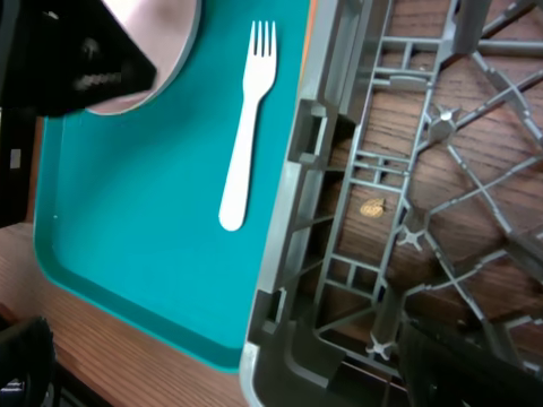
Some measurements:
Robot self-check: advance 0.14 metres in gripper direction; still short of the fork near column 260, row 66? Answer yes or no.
Yes
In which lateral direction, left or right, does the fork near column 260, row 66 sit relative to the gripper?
right
